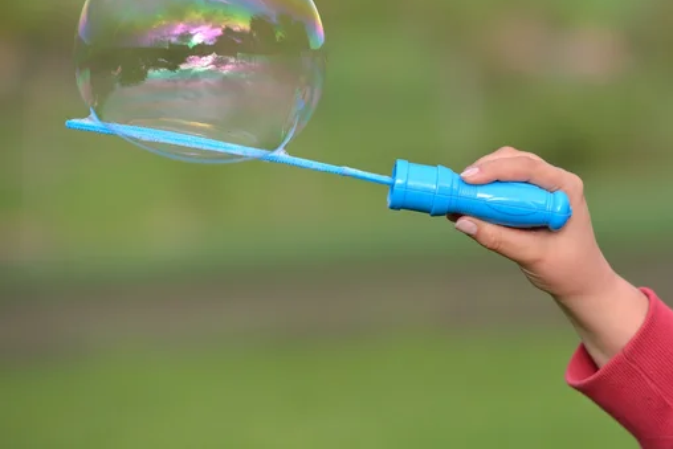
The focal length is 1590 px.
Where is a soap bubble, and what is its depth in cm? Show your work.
Location: (200, 44)
Edges: (81, 23), (322, 68)
Apparent span = √((322 - 81)² + (68 - 23)²) = 245 px
True span ≈ 14.2 cm
Distance = focal length · true span / apparent span = 1590 · 14.2 / 245 = 92.2 cm
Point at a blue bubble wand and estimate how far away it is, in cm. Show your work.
Location: (400, 184)
Edges: (70, 121), (567, 216)
Apparent span = √((567 - 70)² + (216 - 121)²) = 506 px
True span ≈ 26.6 cm
Distance = focal length · true span / apparent span = 1590 · 26.6 / 506 = 83.6 cm
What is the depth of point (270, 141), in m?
0.921
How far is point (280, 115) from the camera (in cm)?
93.1
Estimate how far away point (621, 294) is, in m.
0.895
